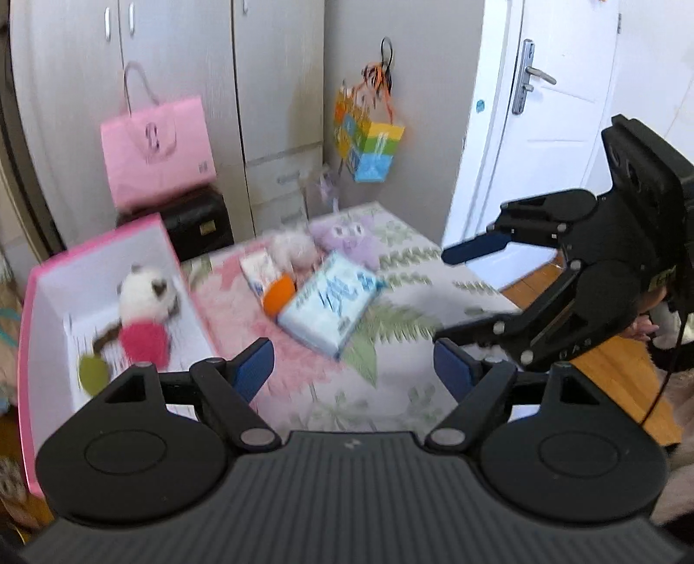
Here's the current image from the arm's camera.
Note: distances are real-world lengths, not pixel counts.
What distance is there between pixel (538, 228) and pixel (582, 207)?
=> 0.040 m
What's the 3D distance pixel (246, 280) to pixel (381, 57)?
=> 0.787 m
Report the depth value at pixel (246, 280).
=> 0.425 m
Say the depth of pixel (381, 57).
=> 0.813 m
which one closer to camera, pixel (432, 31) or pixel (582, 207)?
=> pixel (582, 207)
